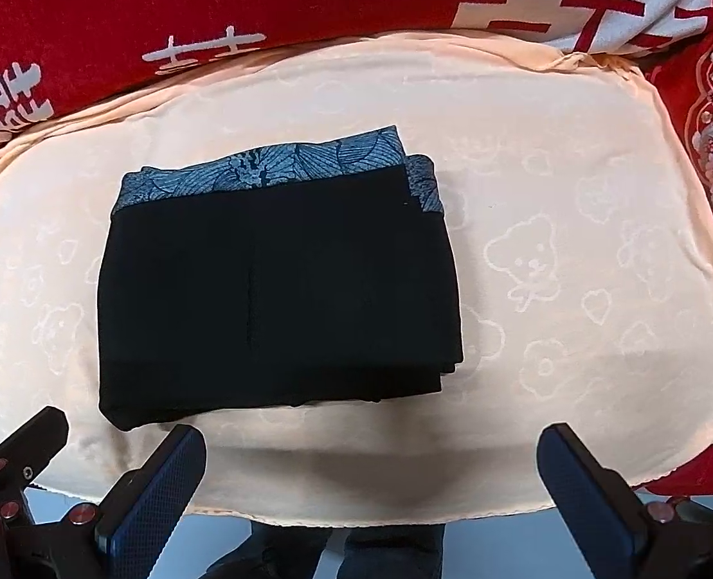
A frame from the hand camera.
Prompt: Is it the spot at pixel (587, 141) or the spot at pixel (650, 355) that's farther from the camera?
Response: I'd go with the spot at pixel (587, 141).

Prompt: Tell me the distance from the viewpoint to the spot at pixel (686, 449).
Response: I'd estimate 28.4 centimeters.

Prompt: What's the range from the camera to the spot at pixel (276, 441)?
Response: About 32.1 centimeters from the camera.

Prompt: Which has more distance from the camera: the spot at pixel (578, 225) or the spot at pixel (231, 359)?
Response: The spot at pixel (578, 225) is further.

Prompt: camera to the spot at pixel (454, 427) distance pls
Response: Somewhere near 30.9 centimeters.

